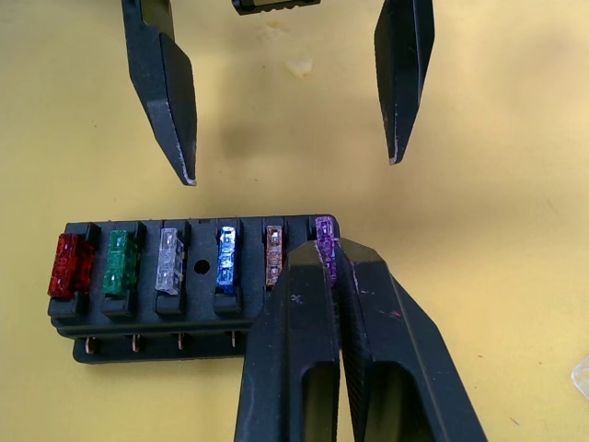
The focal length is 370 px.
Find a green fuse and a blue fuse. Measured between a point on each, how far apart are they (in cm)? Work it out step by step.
Green fuse: pixel (120, 281), depth ~ 10.4 cm
Blue fuse: pixel (225, 267), depth ~ 10.4 cm
Difference in the image plane ~ 3.0 cm
Depth difference = 10.4 - 10.4 = 0.0 cm
Total distance = sqrt(difference in the image plane**2 + depth difference**2) = sqrt(3.0**2 + 0.0**2) = 3.0 cm
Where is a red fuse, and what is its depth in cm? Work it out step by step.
Position in the image: (75, 253)
Opposite edges: (66, 299), (79, 236)
Apparent size = sqrt((79 - 66)**2 + (299 - 236)**2) = 64 px
Physical size ~ 1.9 cm
Distance = focal length * physical size / apparent size = 370 * 1.9 / 64 = 11.0 cm
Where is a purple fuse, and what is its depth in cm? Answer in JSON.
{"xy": [324, 223], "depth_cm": 11.4}
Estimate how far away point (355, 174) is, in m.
0.153
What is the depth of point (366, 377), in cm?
6.0
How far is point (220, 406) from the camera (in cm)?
12.1
